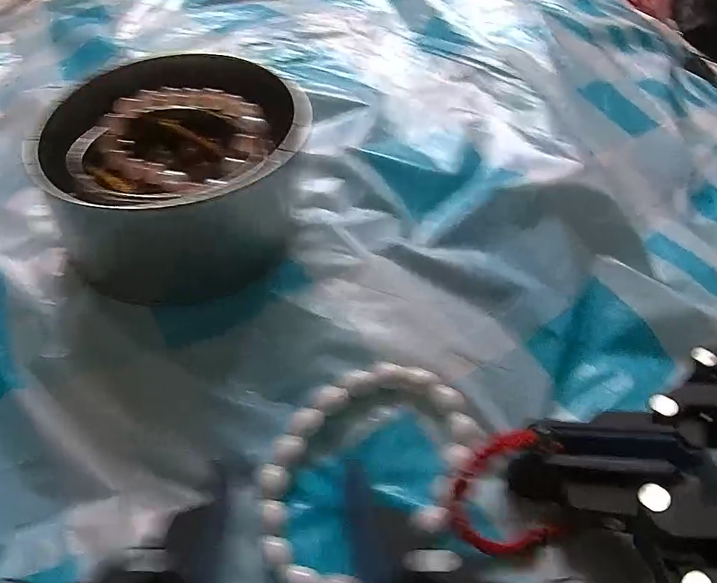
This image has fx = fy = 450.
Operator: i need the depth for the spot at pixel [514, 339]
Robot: 15.7 centimeters
